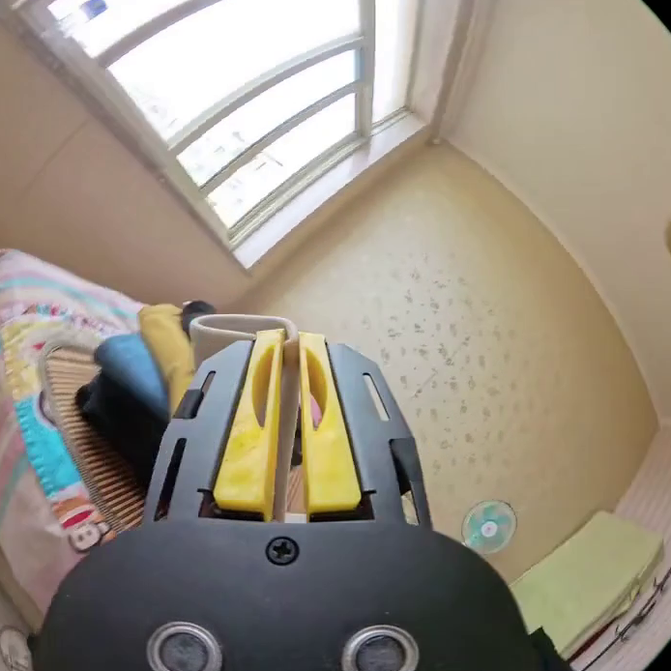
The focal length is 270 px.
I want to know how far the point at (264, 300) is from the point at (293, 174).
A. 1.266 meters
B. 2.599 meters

A. 1.266 meters

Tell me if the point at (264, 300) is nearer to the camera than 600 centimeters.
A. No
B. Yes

B. Yes

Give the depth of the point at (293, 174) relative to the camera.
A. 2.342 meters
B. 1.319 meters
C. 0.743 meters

A. 2.342 meters

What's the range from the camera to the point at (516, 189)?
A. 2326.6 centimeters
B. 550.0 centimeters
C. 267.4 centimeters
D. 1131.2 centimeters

C. 267.4 centimeters

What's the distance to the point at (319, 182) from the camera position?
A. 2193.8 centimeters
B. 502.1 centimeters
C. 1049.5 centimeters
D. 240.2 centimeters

D. 240.2 centimeters

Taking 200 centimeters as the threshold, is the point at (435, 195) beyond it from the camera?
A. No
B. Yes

B. Yes

